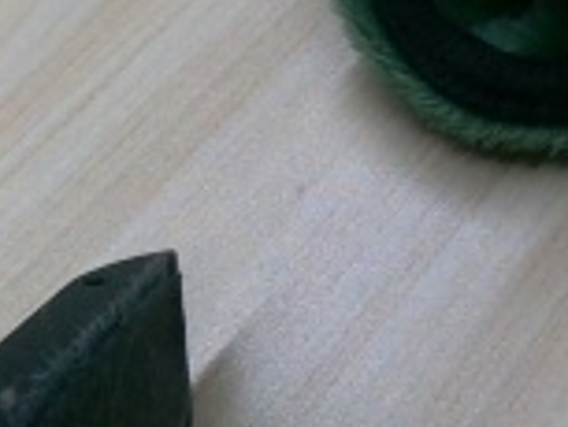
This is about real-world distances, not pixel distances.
How far is the point at <142, 246> away from the point at <306, 246>?
Just about 0.9 in.
How far is the held slipper at pixel <540, 27> away from the point at <335, 116>?
Just about 1.3 in.
How far is the point at <428, 128> away from the point at <191, 53>?
Just about 1.6 in.
How far is the point at <284, 53> away from the point at <458, 246>?
Just about 1.8 in.
